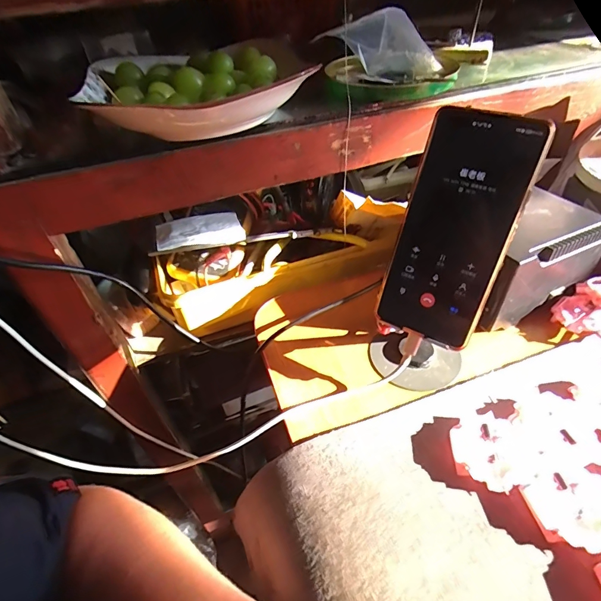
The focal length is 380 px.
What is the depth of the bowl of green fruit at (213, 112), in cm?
33.8
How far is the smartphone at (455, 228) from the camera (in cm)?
28.1
